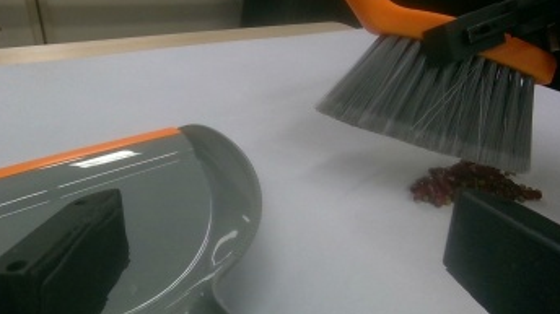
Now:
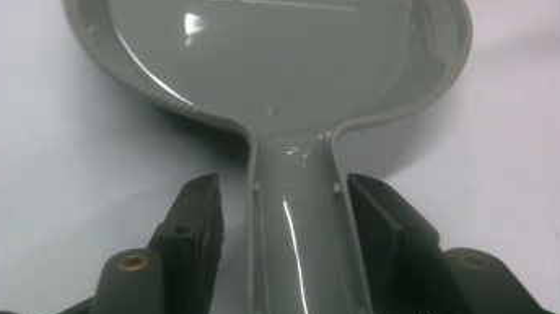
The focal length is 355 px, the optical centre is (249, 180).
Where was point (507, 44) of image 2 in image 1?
[336, 189]
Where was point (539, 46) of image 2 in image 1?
[360, 188]
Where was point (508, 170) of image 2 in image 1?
[348, 297]
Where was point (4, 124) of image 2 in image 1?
out of view
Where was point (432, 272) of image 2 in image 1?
on the gripper
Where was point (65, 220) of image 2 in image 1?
out of view
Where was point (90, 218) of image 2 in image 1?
out of view
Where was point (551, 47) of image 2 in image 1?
[368, 188]
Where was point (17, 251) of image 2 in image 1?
out of view
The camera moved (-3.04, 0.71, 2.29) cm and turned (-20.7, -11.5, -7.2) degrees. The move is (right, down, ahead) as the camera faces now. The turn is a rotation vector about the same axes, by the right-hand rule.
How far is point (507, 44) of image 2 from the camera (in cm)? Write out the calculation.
In image 1: (336, 189)
Lens distortion: small
Without the rotation = (336, 189) rotated by (20.7, 11.5, 7.2) degrees = (431, 69)
Disparity in x = 431 − 507 = -76 px
Pixels from centre = 431 − 249 = 182 px
Depth = (focal length × move right − pixels from centre × move ahead) ÷ disparity = (355 × (-3.04) − 182 × 2.29) ÷ (-76) = (-1079.2 − 416.78) ÷ (-76) = -1495.98 ÷ (-76) = 19.7 cm
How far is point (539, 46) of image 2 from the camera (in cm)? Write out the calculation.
In image 1: (360, 188)
Lens distortion: small
Without the rotation = (360, 188) rotated by (20.7, 11.5, 7.2) degrees = (461, 71)
Disparity in x = 461 − 539 = -78 px
Pixels from centre = 461 − 249 = 212 px
Depth = (focal length × move right − pixels from centre × move ahead) ÷ disparity = (355 × (-3.04) − 212 × 2.29) ÷ (-78) = (-1079.2 − 485.48) ÷ (-78) = -1564.68 ÷ (-78) = 20.1 cm
